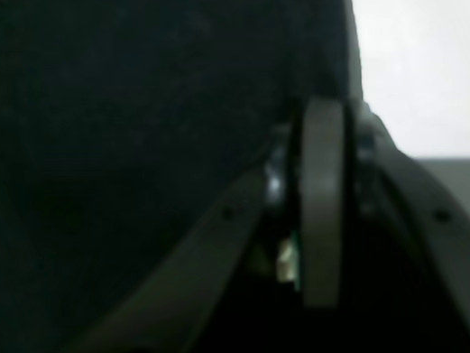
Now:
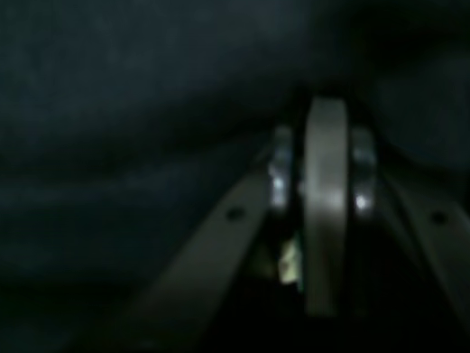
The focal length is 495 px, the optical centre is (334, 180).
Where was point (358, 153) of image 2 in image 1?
on the gripper
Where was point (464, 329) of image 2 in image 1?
on the gripper
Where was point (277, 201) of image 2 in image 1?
on the gripper
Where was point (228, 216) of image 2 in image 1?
on the gripper
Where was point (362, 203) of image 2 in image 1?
moved
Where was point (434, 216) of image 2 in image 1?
on the gripper
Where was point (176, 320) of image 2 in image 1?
on the gripper
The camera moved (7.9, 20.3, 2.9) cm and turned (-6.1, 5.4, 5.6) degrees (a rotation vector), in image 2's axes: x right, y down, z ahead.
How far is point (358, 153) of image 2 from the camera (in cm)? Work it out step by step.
In image 1: it moves with the camera, so can't triangulate
Estimated depth ~ 9.9 cm
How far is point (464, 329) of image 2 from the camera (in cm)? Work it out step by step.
In image 1: it moves with the camera, so can't triangulate
Estimated depth ~ 6.2 cm
